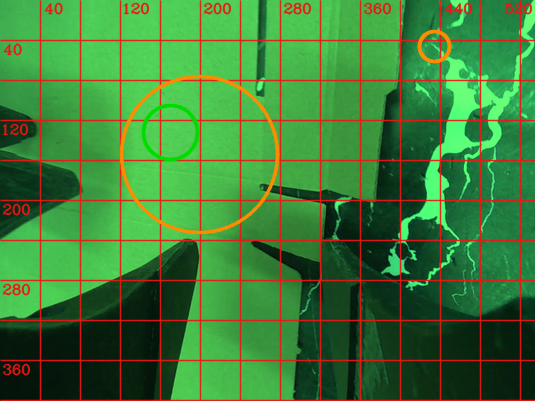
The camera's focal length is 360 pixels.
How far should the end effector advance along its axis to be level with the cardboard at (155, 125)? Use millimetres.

73

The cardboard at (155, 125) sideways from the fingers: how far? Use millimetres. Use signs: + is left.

55

